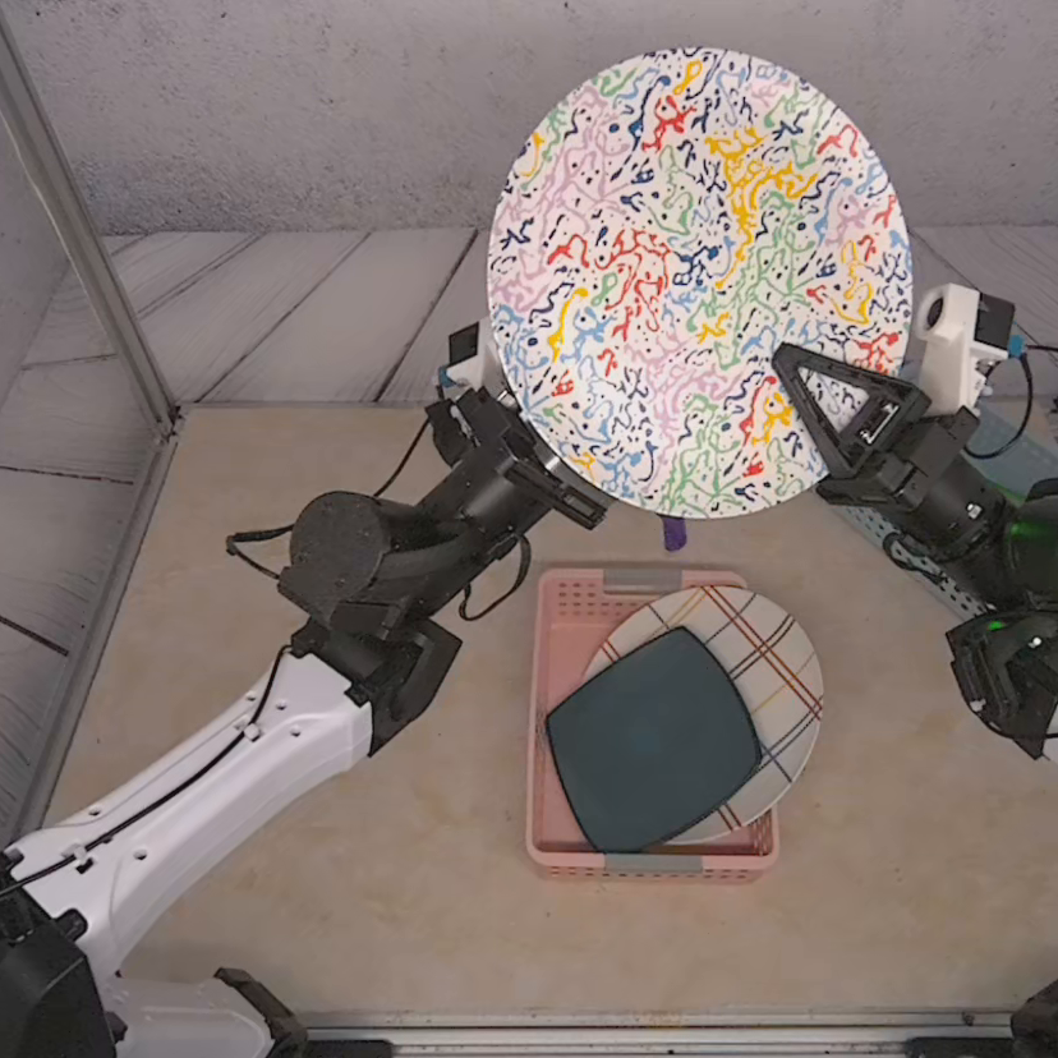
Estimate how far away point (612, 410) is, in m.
0.523
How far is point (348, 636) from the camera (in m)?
0.511
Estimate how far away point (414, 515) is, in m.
0.535
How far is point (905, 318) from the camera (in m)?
0.563
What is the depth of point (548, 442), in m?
0.506
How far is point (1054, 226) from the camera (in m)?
1.078
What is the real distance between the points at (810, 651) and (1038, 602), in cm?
35.5
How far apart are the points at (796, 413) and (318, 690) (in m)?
0.310
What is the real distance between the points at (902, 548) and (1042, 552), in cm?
8.6
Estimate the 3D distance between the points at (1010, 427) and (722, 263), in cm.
71.4
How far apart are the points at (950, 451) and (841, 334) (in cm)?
9.3
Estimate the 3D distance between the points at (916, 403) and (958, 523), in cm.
7.3
